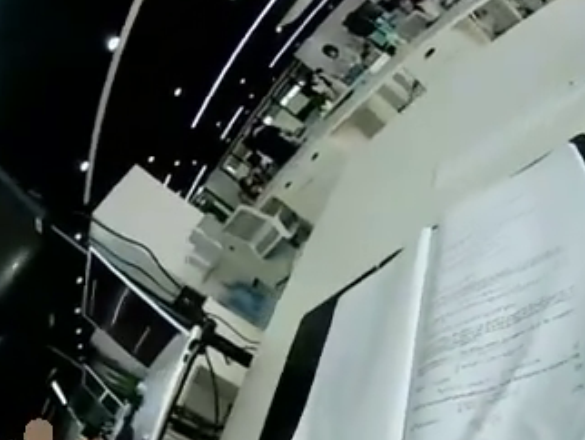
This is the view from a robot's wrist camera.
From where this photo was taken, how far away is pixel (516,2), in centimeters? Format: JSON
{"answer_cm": 324}
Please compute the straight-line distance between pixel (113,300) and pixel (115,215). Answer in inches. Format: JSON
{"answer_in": 170}
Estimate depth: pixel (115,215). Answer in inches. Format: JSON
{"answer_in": 180}
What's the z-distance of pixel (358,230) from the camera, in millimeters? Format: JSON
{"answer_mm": 676}
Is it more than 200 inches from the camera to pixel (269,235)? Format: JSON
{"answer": false}
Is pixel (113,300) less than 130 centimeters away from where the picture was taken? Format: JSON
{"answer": true}
